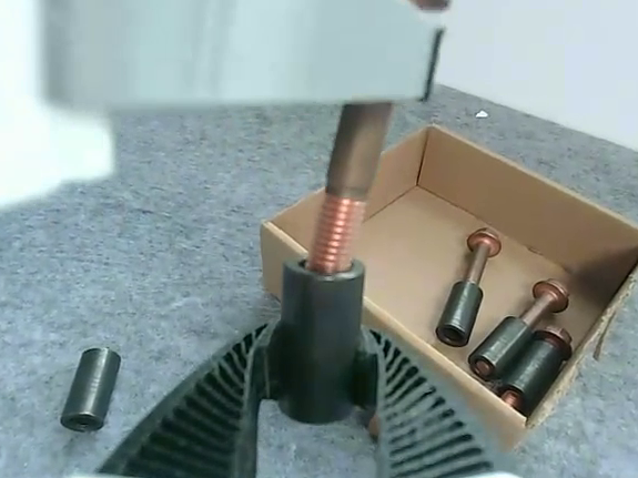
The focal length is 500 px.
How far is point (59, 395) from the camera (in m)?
0.235
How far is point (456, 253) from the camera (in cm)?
31.5
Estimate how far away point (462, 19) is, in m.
0.441
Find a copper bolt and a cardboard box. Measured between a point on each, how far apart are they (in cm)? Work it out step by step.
Copper bolt: pixel (549, 292), depth ≈ 27.8 cm
Cardboard box: pixel (441, 189), depth ≈ 34.9 cm
Gap in the image plane ≈ 8.0 cm
Depth gap = 34.9 - 27.8 = 7.1 cm
Distance = √(gap in the image plane² + depth gap²) = √(8.0² + 7.1²) = 10.7 cm
